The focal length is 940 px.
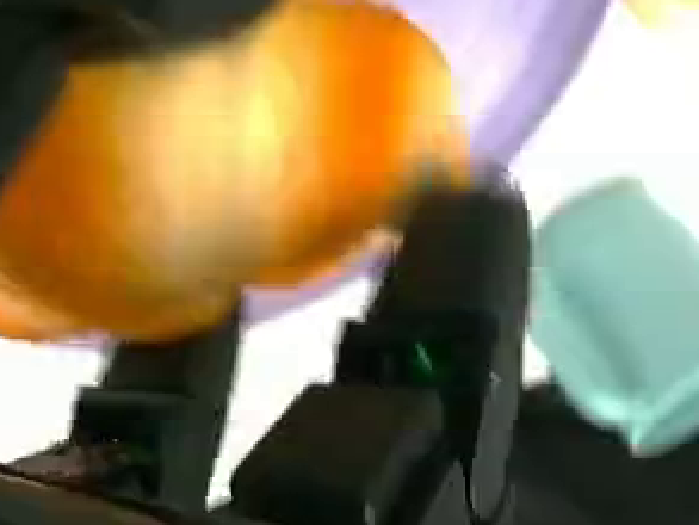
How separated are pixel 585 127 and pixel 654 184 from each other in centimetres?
8.6

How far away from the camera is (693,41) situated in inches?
13.97

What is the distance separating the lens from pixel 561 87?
28.4cm

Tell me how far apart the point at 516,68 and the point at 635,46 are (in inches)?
2.95

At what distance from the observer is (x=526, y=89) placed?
0.948 ft

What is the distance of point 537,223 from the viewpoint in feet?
1.319

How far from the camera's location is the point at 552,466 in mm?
846

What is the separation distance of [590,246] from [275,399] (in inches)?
5.93

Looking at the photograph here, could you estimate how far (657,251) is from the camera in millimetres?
380

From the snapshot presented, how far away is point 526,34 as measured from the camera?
27.9 centimetres

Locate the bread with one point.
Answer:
(194, 163)

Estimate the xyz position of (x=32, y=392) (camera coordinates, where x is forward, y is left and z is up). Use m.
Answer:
(0.320, 0.109, -0.045)

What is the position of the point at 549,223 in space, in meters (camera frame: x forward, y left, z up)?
(0.400, -0.085, 0.016)

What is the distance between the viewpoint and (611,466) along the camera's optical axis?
848 mm
